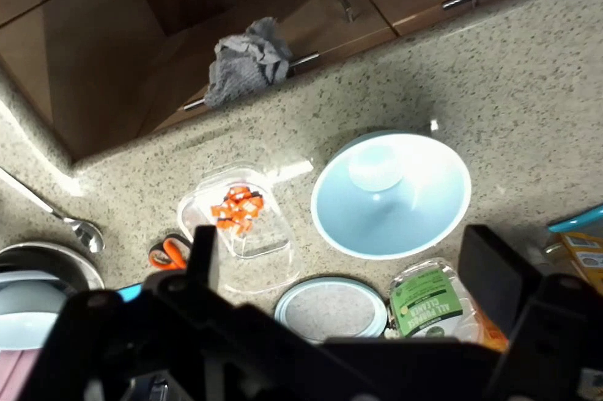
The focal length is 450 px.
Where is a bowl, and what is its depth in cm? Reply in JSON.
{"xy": [390, 199], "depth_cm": 59.6}
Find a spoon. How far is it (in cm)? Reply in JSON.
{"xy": [85, 230], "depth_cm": 65.3}
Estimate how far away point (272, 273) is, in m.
0.705
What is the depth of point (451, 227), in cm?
54.8
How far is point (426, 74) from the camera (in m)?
0.522
